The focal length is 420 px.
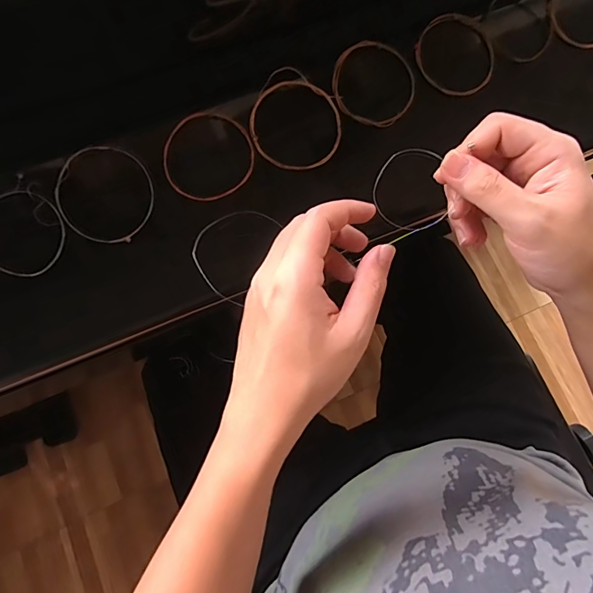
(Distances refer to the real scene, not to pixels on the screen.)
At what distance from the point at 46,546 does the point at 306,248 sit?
4.074ft

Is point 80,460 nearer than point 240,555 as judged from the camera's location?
No

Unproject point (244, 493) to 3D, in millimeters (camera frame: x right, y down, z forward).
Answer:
(-27, 106, 237)

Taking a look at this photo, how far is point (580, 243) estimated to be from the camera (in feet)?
0.673

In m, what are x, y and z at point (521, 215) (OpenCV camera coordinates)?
(0.118, -0.042, 0.208)

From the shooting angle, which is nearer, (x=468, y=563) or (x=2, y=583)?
(x=468, y=563)

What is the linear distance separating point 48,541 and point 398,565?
45.15 inches

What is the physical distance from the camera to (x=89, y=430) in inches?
43.55

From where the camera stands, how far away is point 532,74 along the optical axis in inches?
14.26

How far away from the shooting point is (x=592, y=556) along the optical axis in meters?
0.211

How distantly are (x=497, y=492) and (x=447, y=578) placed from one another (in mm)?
102

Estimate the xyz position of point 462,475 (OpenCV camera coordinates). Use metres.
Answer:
(0.144, 0.153, 0.358)

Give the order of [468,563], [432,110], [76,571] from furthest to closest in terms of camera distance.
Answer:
[76,571], [432,110], [468,563]

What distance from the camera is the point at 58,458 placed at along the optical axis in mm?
1106

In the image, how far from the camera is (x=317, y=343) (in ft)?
0.732

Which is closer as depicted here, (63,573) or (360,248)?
(360,248)

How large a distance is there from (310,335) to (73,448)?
1.103 m

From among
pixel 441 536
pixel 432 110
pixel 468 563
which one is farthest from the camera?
pixel 432 110

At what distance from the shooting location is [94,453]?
1.111 m

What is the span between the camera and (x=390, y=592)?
0.254 m

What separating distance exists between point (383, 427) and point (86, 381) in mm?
829

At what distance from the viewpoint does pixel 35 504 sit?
112.1 centimetres

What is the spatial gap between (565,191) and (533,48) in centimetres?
24.3
